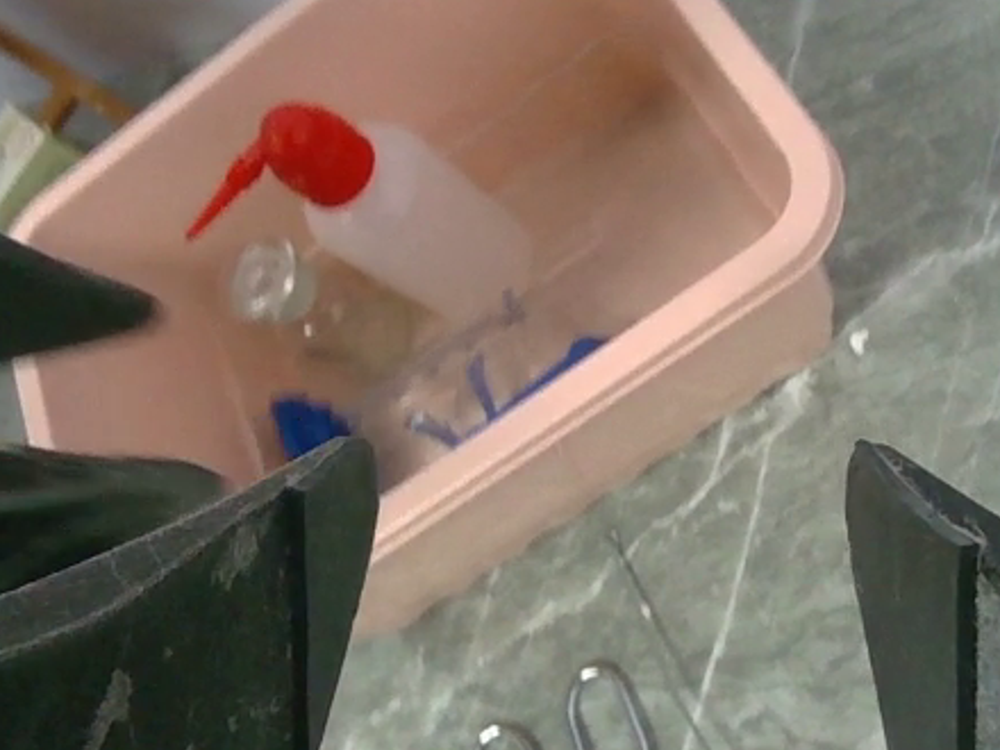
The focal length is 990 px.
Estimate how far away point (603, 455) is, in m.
0.37
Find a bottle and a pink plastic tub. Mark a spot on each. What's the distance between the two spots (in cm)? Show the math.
Bottle: at (398, 212), depth ≈ 38.9 cm
Pink plastic tub: at (519, 28), depth ≈ 42.6 cm
Difference in the image plane ≈ 9.5 cm
Depth difference = 42.6 - 38.9 = 3.7 cm
Straight-line distance = √(difference in the image plane² + depth difference²) = √(9.5² + 3.7²) = 10.2 cm
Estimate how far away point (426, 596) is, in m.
0.41
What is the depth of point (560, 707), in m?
0.41
